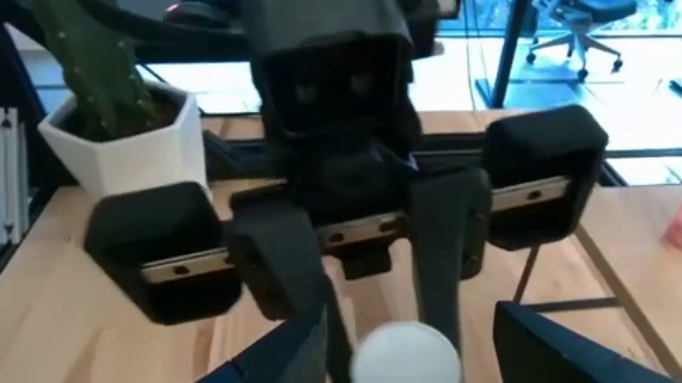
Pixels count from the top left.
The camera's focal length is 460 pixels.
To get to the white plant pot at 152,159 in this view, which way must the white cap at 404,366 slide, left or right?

Left

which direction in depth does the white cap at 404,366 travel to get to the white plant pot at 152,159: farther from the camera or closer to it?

Farther

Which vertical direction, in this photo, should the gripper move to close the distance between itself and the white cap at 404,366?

Down

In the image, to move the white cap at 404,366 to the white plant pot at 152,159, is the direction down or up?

Up

